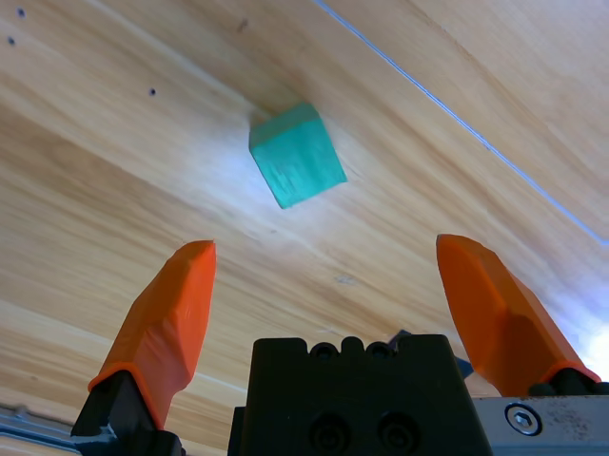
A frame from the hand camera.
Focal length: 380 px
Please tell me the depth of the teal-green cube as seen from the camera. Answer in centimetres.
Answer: roughly 20 centimetres
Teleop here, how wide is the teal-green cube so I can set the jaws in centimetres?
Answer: roughly 4 centimetres
